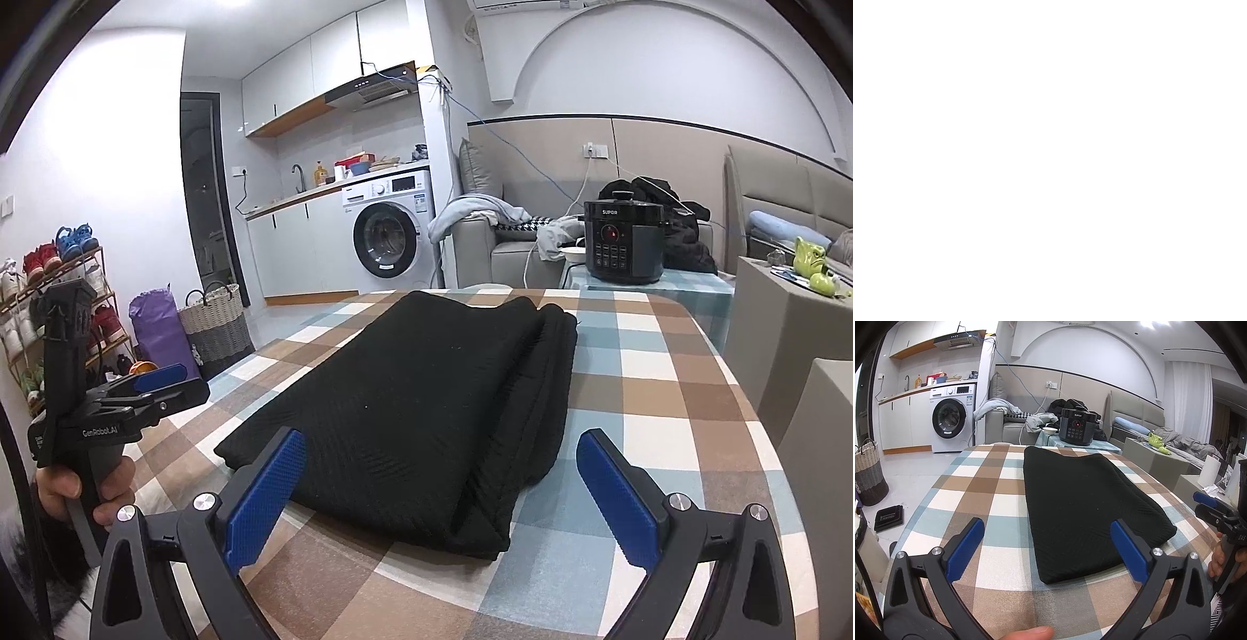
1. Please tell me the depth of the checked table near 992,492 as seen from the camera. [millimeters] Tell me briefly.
Approximately 309 mm.
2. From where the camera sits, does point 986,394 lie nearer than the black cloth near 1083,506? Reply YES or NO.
NO
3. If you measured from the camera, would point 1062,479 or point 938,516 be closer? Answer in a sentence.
Pretty sure it's point 938,516.
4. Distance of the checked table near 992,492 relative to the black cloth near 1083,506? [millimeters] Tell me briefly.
Just about 189 mm.
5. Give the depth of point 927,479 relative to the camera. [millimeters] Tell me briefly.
Somewhere near 1274 mm.
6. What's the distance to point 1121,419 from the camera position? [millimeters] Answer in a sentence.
I'd say 2170 mm.
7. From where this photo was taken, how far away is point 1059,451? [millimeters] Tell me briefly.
Looks like 615 mm.
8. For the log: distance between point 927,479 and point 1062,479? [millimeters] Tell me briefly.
Around 1606 mm.
